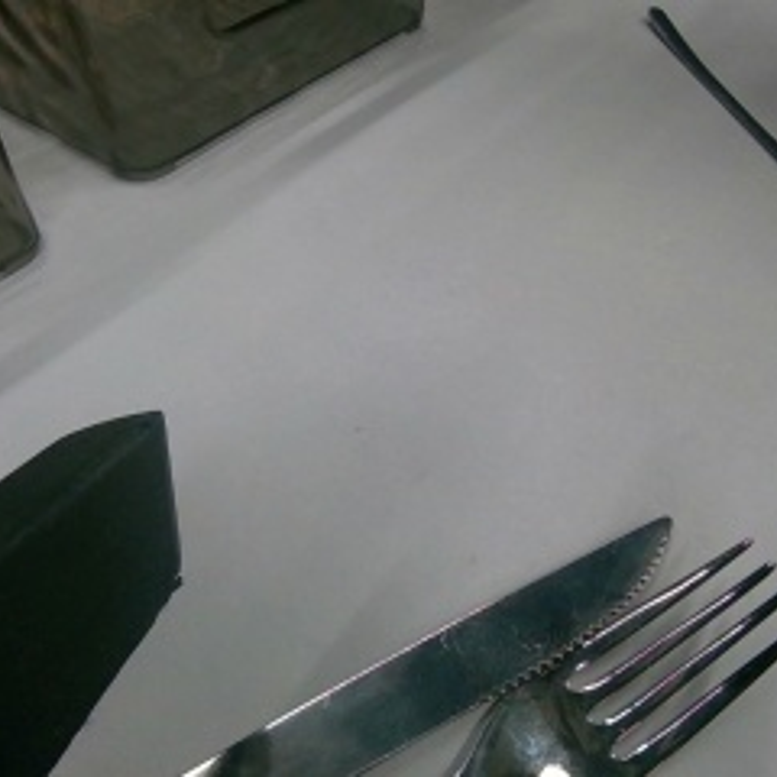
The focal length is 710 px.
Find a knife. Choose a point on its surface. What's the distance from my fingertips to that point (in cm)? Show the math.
Where the fingertips would meet: at (509, 434), depth ~ 11.4 cm
Knife: at (357, 723), depth ~ 11.8 cm
Forward = object depth - fingertip depth = 11.8 - 11.4 = 0.4 cm
Right of the fingertips ~ -2.5 cm
Down from the fingertips ~ 4.9 cm
Distance = sqrt(forward**2 + right**2 + down**2) = sqrt(0.4**2 + (-2.5)**2 + 4.9**2) = 5.5 cm
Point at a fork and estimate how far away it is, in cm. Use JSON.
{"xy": [542, 736], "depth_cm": 12.2}
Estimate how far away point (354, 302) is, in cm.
18.4
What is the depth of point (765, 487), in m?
0.162
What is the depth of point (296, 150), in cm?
22.3
